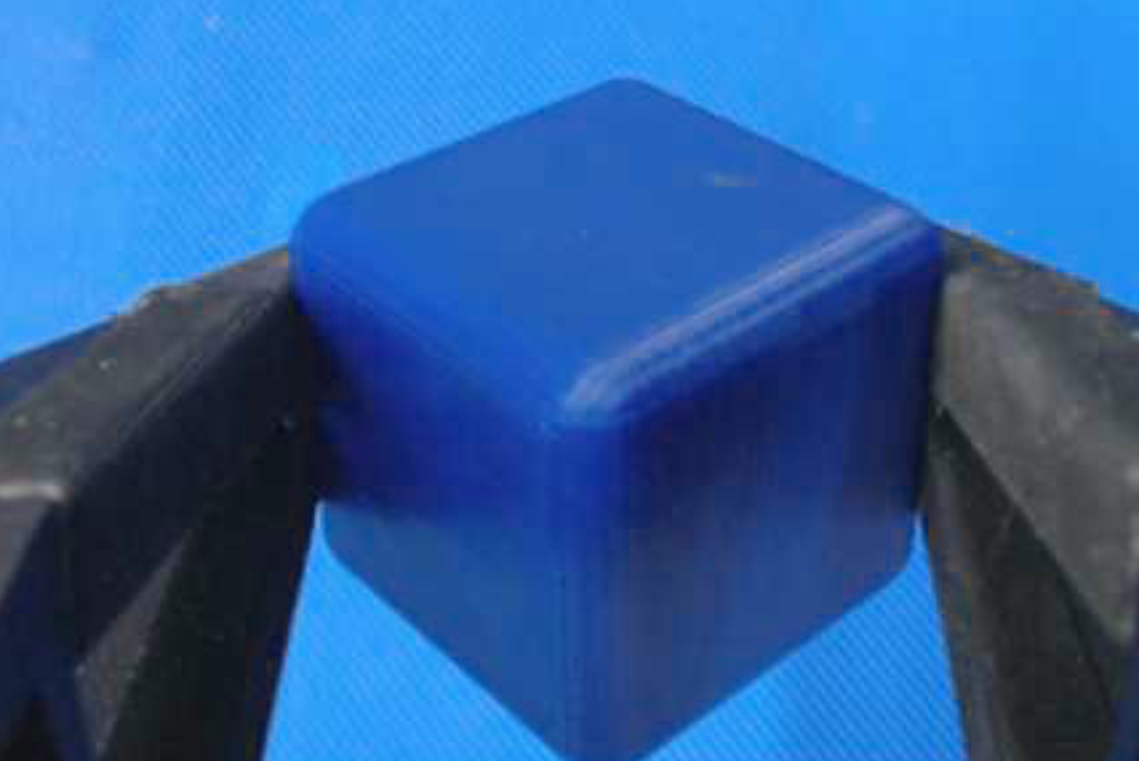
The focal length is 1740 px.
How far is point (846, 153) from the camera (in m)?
0.251
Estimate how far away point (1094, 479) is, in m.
0.104
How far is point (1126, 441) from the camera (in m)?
0.099
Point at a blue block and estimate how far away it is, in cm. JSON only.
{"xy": [625, 335], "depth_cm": 11.9}
